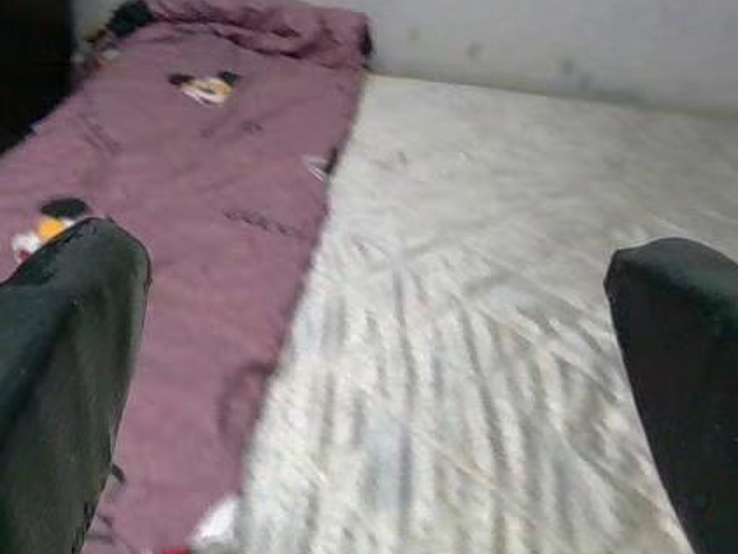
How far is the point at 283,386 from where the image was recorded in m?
0.639

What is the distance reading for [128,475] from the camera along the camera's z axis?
0.519m

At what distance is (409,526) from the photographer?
0.539 meters

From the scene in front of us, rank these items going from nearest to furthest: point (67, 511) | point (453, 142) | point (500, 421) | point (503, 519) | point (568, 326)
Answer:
point (67, 511)
point (503, 519)
point (500, 421)
point (568, 326)
point (453, 142)

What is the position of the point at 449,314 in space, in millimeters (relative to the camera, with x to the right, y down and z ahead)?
(83, 39, 760)

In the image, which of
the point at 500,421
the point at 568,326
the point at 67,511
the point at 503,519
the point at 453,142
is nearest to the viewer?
the point at 67,511

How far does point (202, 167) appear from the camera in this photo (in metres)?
0.905

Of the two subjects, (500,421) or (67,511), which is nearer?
(67,511)

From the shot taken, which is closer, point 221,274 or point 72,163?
point 221,274

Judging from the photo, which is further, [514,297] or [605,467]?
[514,297]

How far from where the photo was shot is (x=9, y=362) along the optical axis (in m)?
0.063

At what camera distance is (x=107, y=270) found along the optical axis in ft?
0.271

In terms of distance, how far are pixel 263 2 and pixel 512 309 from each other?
2.606ft

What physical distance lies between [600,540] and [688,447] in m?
0.517

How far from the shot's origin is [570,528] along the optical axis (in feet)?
1.834

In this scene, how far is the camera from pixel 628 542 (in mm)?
556

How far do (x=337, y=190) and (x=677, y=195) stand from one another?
51.4 centimetres

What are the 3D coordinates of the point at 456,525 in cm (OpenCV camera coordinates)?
(6.4, 18.2, 54.7)

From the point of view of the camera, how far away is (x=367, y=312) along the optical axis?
29.26 inches

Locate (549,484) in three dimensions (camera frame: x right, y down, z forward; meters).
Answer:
(0.142, 0.164, 0.591)

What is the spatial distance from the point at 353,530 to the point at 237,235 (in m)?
0.372

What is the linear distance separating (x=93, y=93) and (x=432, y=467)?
2.588 feet

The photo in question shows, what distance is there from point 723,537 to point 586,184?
3.436 ft
